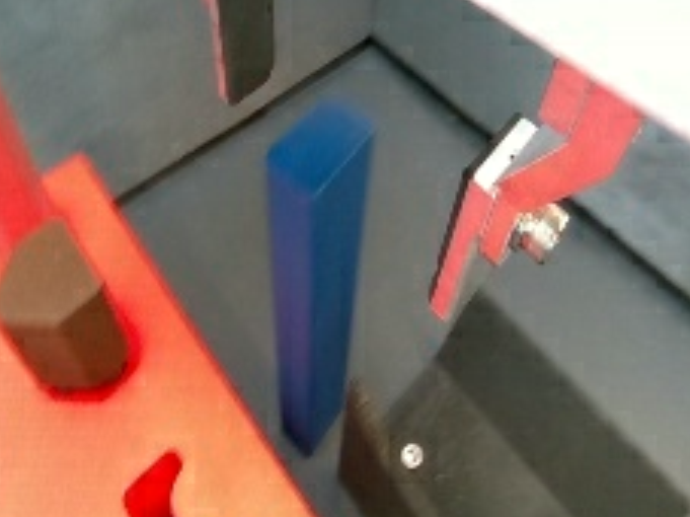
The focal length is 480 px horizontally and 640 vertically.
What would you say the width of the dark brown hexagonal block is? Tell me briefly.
Probably around 39mm.
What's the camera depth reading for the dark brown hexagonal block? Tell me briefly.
Around 182mm.
